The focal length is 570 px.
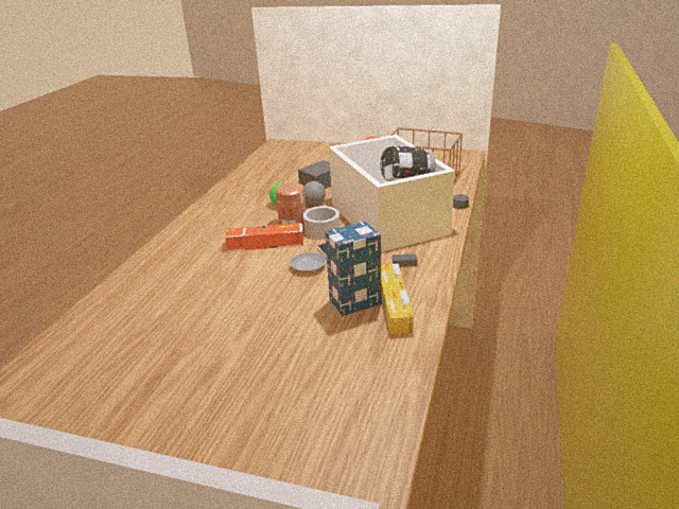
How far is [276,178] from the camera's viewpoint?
179.5cm

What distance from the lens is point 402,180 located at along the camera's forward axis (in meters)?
1.31

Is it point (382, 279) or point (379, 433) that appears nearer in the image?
point (379, 433)

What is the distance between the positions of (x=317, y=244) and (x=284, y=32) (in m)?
0.89

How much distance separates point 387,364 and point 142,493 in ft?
1.85

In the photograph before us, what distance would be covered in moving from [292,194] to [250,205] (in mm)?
248

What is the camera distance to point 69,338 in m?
1.13

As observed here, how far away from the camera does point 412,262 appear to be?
4.266ft

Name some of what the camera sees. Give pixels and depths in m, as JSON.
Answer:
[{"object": "box", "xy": [396, 300], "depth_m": 1.127}, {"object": "can", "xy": [290, 203], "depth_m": 1.435}, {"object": "ball", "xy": [314, 193], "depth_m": 1.569}]

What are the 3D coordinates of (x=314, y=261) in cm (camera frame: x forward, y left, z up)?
(133.8, 5.8, -1.6)

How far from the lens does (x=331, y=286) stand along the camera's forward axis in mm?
1169

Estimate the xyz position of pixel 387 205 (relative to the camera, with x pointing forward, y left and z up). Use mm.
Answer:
(1315, -111, 113)

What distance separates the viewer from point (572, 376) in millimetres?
1693

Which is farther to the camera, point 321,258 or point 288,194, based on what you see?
point 288,194

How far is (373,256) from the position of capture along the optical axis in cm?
111.7

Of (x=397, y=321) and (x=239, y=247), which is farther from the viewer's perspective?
(x=239, y=247)

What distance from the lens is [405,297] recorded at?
113.5 centimetres

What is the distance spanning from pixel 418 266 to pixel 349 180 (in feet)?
0.97
